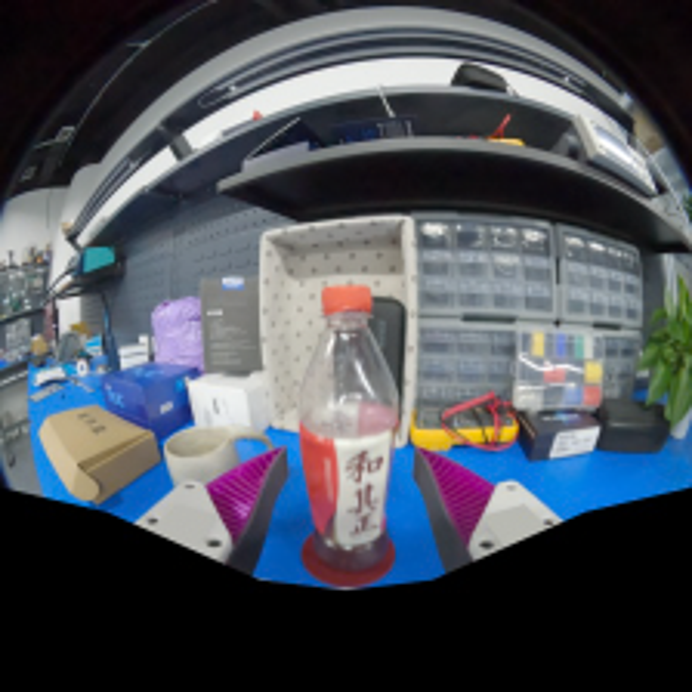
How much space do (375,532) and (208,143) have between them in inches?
33.13

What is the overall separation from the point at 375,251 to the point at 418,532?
41.2 centimetres

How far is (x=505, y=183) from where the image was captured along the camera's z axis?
0.347 m

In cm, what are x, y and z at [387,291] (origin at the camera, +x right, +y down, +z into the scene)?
(6.7, -8.8, 44.4)

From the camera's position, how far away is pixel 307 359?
50.9cm

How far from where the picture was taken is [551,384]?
0.351m

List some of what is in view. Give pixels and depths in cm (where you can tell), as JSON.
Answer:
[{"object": "blue table", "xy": [588, 483]}, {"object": "tan cardboard box", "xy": [97, 452]}, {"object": "dark shelf", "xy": [464, 177], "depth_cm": 35.9}, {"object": "small black tray", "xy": [631, 427]}, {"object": "white box", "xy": [223, 400], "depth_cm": 41.8}, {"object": "blue bin", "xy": [146, 393], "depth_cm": 35.8}]

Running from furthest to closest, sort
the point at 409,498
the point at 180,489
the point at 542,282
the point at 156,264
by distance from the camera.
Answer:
the point at 156,264 → the point at 542,282 → the point at 409,498 → the point at 180,489

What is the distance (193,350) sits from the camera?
20.53 inches

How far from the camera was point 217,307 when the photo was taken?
0.488m

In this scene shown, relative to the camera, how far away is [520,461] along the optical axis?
31.3cm

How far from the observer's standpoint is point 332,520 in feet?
0.488

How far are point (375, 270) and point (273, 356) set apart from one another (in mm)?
230

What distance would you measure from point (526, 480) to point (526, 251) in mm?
365

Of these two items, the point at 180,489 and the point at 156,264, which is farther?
the point at 156,264

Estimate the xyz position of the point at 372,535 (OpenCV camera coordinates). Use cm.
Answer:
(1.8, 14.0, 16.0)

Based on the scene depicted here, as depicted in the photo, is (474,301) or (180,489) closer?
(180,489)

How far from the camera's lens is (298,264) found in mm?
482
